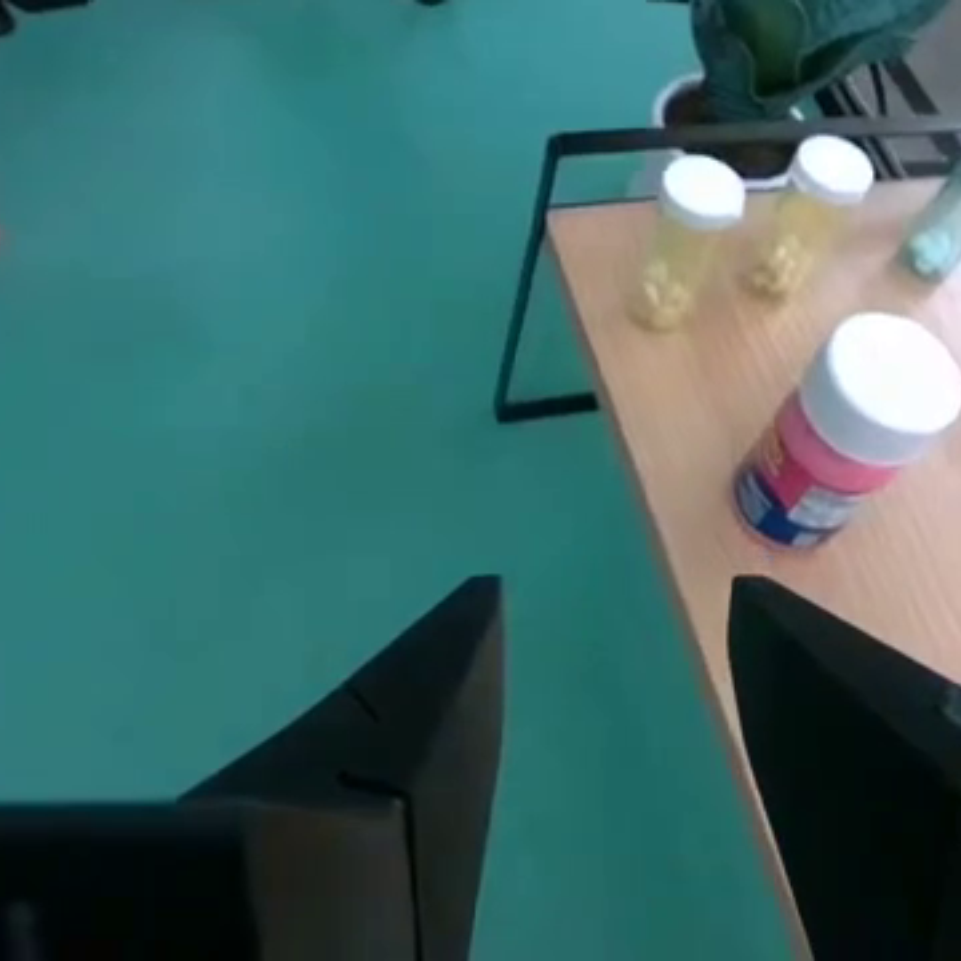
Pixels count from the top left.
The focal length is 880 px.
**How far sideways must you move the gripper to be aligned with the yellowish bottle located at (831, 182)?
A. right 0.079 m B. left 0.079 m**
A. right 0.079 m

**End effector frame, image vertical: up or down toward the yellowish bottle located at (831, 182)?
A. down B. up**
B. up

**How far forward must the end effector still travel before its fingertips draw level with the yellowish bottle located at (831, 182)?
A. 0.202 m B. 0.125 m**
A. 0.202 m

